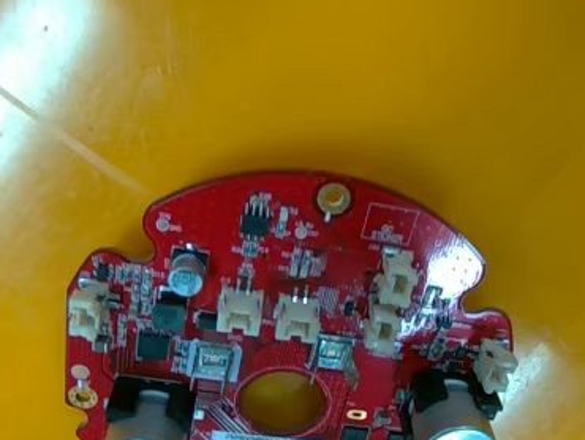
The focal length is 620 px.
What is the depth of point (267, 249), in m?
0.117
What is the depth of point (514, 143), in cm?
12.8
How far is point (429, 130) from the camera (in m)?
0.125
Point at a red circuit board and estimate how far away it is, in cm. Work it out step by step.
Pixel: (298, 250)
Opposite edges: (67, 343), (511, 343)
Span in pixels = 511 - 67 = 444 px
Physical span ≈ 9.1 cm
Depth = focal length × physical span / span in pixels = 620 × 9.1 / 444 = 12.7 cm
